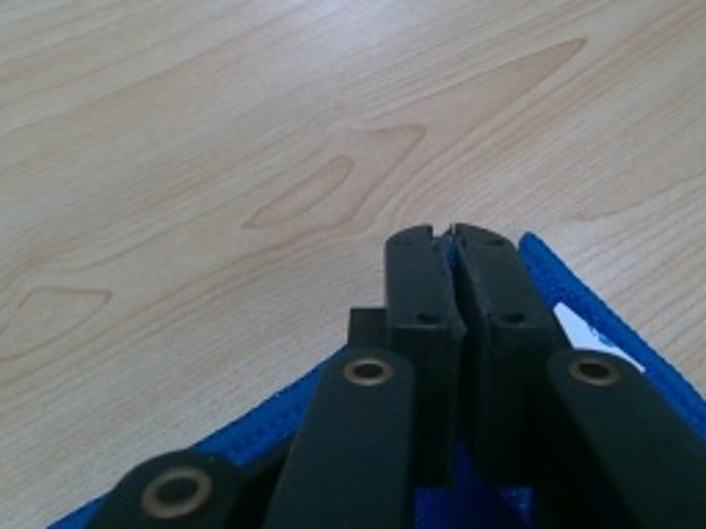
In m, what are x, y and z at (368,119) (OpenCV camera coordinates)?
(0.005, -0.044, 0.180)

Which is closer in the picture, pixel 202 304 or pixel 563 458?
pixel 563 458

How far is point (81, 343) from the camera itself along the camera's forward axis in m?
0.146

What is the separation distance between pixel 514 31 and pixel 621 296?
10.1 cm

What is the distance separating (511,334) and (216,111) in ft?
0.431

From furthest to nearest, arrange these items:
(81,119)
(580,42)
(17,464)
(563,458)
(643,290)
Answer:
(580,42)
(81,119)
(643,290)
(17,464)
(563,458)

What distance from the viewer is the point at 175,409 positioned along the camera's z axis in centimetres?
13.9

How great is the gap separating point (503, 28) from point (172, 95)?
113 millimetres

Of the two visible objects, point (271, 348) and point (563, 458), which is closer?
point (563, 458)

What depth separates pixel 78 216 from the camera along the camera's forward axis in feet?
0.530

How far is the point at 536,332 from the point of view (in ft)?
0.256

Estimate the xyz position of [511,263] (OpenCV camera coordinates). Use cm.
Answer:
(2.6, 0.0, 9.6)

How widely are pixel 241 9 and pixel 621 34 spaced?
0.133 metres

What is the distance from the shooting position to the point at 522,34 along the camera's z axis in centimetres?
20.0

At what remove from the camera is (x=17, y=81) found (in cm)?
18.3

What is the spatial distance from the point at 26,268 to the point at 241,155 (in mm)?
63

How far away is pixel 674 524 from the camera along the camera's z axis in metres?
0.049

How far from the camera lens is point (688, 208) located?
0.553 feet

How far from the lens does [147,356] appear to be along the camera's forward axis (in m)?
0.144

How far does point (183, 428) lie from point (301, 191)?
0.227 feet

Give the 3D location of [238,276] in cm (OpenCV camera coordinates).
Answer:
(-2.9, 0.3, 15.4)

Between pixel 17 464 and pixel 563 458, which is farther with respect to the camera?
pixel 17 464

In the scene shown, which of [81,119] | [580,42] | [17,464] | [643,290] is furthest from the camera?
[580,42]
